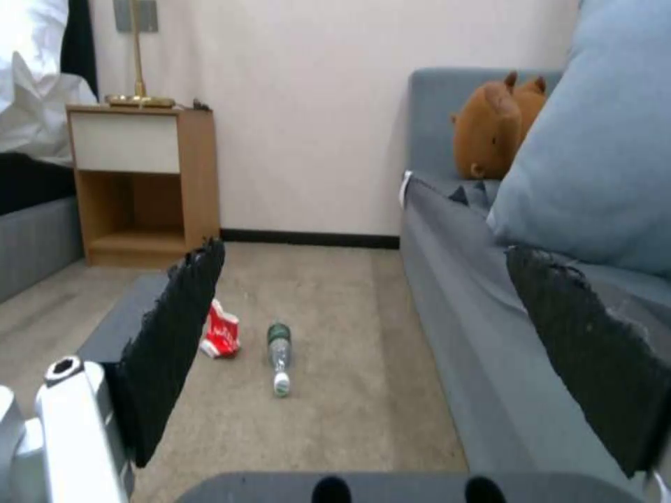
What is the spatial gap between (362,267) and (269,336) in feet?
2.04

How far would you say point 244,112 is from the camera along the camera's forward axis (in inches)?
58.12

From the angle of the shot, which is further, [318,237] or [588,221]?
[318,237]

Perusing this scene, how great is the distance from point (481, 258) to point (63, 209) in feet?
4.64

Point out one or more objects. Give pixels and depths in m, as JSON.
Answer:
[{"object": "carton", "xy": [220, 339], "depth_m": 0.834}]

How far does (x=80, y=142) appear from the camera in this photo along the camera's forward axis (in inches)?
46.08

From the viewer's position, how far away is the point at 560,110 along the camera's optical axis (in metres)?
0.46

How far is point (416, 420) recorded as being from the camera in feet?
2.22

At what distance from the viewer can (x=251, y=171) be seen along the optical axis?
1521 millimetres

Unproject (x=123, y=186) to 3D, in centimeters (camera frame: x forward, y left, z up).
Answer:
(143.1, 89.9, 21.0)

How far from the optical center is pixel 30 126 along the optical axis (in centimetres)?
100.5

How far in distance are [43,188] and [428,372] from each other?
133.7 centimetres

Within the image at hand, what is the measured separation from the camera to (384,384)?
30.25 inches

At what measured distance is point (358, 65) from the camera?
1418mm

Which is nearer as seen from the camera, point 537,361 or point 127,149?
point 537,361

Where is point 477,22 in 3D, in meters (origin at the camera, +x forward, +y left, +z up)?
(1.359, -0.573, 0.699)

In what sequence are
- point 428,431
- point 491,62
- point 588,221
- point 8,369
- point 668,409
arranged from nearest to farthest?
point 668,409 < point 588,221 < point 428,431 < point 8,369 < point 491,62

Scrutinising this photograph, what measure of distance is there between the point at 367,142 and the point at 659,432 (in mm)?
1459
